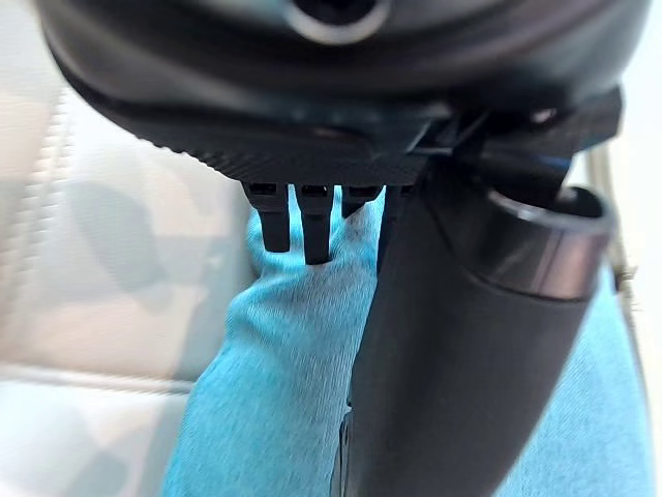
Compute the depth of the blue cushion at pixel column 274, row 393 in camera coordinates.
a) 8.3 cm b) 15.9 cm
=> b) 15.9 cm
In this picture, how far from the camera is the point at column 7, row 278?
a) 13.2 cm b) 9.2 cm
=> a) 13.2 cm
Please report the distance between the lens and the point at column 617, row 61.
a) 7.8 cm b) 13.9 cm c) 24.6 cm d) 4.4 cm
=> d) 4.4 cm
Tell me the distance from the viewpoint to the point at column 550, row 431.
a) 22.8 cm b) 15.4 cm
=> b) 15.4 cm
